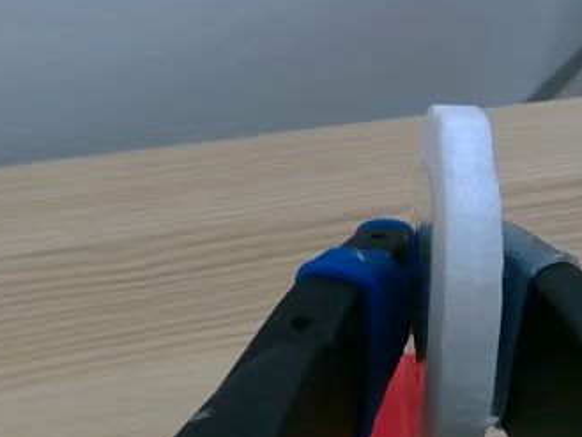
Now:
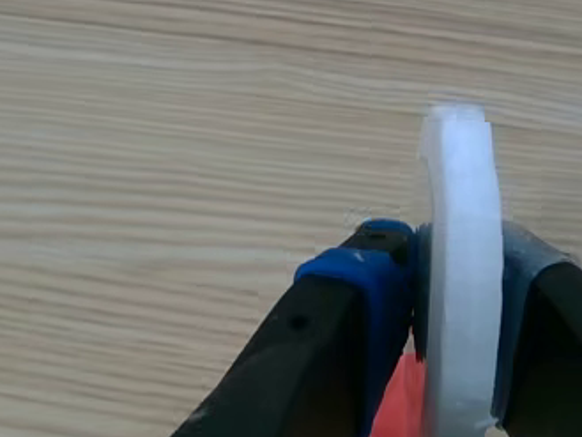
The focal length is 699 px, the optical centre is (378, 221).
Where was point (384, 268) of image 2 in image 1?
on the gripper
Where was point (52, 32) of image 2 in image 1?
out of view
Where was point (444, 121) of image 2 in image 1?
moved
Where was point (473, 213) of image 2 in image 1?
moved
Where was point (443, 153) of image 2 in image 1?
moved
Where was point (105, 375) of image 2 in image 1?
out of view
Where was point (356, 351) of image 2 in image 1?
on the gripper
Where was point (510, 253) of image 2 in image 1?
on the gripper
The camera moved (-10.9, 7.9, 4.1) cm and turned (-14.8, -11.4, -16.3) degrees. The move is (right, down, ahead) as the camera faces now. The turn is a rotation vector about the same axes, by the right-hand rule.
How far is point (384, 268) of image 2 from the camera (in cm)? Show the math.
In image 1: it moves with the camera, so can't triangulate
Depth ≈ 11.7 cm
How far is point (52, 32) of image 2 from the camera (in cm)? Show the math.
In image 1: out of view, so can't triangulate
Depth ≈ 21.3 cm
